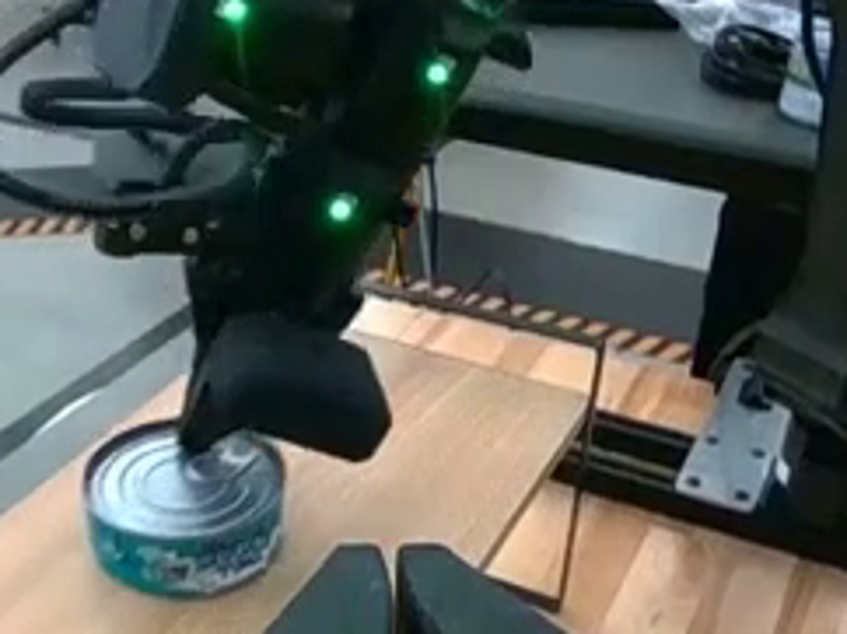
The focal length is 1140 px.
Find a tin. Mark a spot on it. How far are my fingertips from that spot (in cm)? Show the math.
Where the fingertips would meet: pixel (394, 591), depth: about 11.0 cm
Tin: pixel (183, 509), depth: about 45.6 cm
Forward = object depth - fingertip depth = 45.6 - 11.0 = 34.6 cm
Right of the fingertips: about -5.3 cm
Down from the fingertips: about 2.7 cm
Distance = sqrt(forward^2 + right^2 + down^2) = sqrt(34.6^2 + (-5.3)^2 + 2.7^2) = 35.1 cm
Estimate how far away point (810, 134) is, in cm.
95.1
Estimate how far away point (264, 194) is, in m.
0.41
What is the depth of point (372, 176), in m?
0.41
